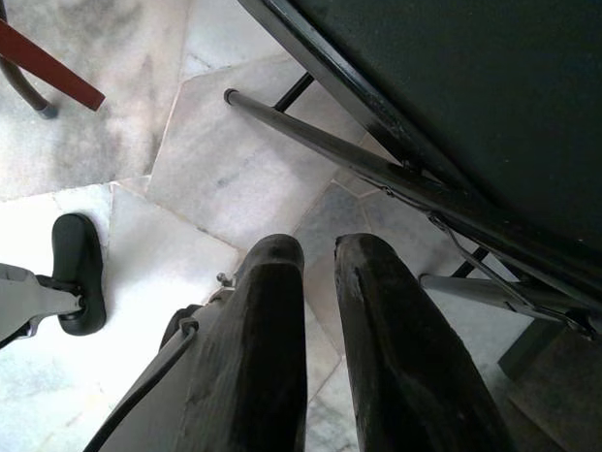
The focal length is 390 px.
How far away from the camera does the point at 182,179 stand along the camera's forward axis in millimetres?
637

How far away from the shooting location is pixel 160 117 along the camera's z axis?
24.21 inches

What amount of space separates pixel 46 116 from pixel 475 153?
65.7cm

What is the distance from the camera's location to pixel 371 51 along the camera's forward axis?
0.202 metres

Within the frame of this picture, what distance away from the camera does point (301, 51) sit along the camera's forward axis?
218 millimetres

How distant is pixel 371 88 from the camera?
20.8cm

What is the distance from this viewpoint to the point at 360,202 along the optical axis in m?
0.649

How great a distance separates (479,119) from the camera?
0.197m

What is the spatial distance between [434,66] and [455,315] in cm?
56.1

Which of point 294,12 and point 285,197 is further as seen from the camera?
point 285,197

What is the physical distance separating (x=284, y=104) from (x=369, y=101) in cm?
29.7

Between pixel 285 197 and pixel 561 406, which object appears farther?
pixel 285 197

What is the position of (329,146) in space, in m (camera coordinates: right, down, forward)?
(0.021, -0.060, 0.294)

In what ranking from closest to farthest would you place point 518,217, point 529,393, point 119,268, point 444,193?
point 518,217, point 444,193, point 529,393, point 119,268

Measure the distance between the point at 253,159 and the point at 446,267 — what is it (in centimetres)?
36.8

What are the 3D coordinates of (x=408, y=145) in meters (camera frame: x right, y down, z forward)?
(0.061, -0.046, 0.219)

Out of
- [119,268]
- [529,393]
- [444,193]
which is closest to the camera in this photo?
[444,193]

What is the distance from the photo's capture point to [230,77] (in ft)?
2.044

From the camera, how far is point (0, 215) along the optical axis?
63.1 centimetres

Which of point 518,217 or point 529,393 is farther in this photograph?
point 529,393

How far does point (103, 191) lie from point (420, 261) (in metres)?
0.534

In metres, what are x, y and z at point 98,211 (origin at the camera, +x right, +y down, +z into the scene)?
(-0.330, -0.023, 0.635)

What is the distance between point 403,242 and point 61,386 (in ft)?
2.034
